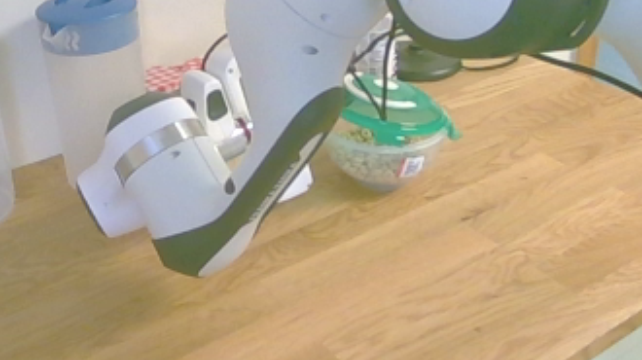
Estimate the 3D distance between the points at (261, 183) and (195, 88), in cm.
24.1
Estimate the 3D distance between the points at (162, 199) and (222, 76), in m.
0.175
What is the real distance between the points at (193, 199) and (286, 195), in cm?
23.5
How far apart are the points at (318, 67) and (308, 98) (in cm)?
3.1
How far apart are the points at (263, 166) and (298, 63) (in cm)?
9.9
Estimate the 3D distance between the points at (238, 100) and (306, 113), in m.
0.052
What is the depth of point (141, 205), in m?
0.726
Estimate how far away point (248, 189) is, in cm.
62.3
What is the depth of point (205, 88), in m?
0.818
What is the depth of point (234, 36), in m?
0.549
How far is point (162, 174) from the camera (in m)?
0.708
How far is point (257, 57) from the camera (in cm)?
54.6
